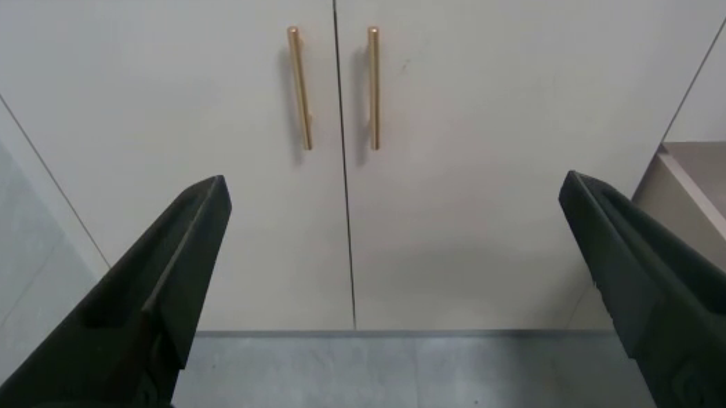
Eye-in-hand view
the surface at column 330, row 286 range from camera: 773mm
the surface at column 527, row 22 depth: 464mm
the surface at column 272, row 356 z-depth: 936mm
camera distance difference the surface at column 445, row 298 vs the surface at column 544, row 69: 295mm
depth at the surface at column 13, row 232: 589mm
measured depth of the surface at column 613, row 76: 508mm
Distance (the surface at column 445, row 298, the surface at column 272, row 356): 390mm
